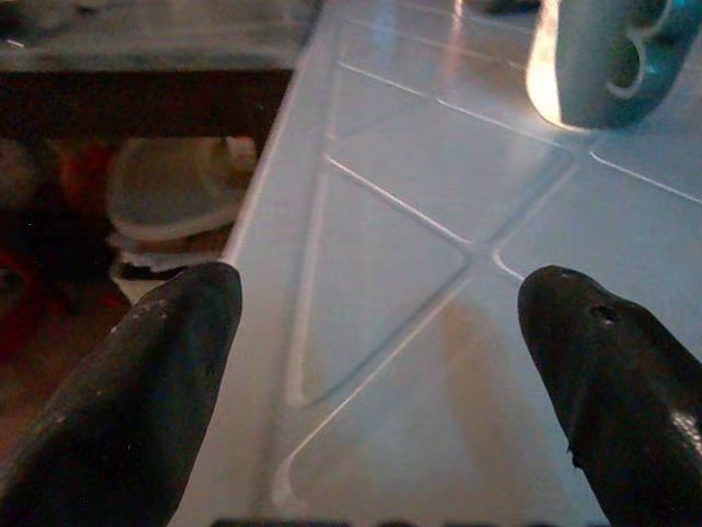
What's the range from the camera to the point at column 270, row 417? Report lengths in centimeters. Looks like 11 centimeters.
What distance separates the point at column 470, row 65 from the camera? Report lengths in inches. 12 inches from the camera.
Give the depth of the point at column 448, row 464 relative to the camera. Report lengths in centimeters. The camera is 10 centimeters from the point at column 448, row 464.
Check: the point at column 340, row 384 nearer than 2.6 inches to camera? No
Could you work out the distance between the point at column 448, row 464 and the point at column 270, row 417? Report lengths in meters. Just about 0.05 meters.
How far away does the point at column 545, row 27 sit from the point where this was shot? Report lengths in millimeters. That's 220 millimeters.
